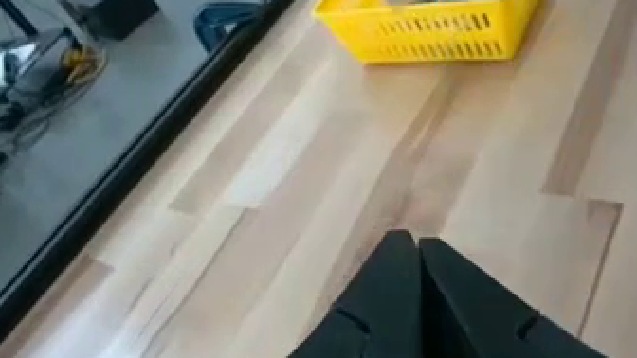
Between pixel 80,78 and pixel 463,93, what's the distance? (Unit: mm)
2950mm.
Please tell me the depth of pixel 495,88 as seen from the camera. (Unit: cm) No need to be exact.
39cm.
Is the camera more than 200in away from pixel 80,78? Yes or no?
No.
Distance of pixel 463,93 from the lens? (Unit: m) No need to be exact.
0.40m.
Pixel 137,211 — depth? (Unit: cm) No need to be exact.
48cm.
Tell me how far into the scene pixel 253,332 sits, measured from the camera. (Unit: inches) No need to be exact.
14in.
